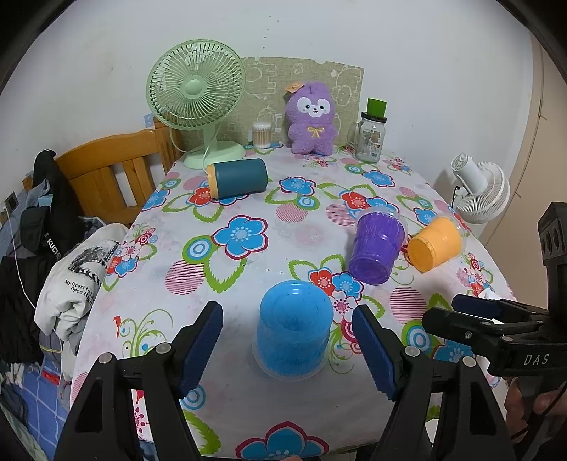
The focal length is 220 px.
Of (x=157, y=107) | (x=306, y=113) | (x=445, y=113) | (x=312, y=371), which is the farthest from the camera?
(x=445, y=113)

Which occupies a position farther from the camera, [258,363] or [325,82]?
[325,82]

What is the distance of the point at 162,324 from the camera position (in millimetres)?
211

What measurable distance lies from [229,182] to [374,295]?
0.30 meters

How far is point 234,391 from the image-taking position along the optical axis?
0.17 meters

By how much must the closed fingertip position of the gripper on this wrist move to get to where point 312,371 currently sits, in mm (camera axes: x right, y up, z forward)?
(26, -84, 53)

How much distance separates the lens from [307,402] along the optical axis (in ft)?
0.54

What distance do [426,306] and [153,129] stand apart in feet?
2.57

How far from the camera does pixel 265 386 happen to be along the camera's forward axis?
0.17 m

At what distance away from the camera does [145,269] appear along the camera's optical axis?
26.7cm

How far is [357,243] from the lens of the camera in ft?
0.85

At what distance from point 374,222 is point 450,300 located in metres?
0.17

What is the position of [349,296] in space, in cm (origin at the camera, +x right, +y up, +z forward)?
(7.8, -5.9, 25.1)

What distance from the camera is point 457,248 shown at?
0.25m

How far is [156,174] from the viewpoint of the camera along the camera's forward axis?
634 mm

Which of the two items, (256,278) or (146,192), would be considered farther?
(146,192)

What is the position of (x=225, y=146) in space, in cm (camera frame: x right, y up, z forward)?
(-16.8, 28.1, 54.8)

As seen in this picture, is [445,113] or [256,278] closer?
[256,278]

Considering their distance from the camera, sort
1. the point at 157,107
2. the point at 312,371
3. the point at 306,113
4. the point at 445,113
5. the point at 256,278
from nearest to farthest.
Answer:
the point at 312,371
the point at 256,278
the point at 157,107
the point at 306,113
the point at 445,113

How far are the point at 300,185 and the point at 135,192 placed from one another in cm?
62.1

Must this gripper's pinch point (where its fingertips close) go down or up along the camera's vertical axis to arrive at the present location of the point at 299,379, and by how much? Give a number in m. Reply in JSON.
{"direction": "down", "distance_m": 0.091}

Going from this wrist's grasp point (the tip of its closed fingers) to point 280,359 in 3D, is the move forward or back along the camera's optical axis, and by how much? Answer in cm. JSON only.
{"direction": "forward", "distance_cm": 2.5}

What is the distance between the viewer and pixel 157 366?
61 mm

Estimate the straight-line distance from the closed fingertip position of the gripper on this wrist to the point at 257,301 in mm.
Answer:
121

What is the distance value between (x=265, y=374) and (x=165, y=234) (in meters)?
0.27

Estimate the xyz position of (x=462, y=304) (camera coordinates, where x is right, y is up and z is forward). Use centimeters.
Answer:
(18.4, -5.9, 16.6)

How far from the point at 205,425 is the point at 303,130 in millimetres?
624
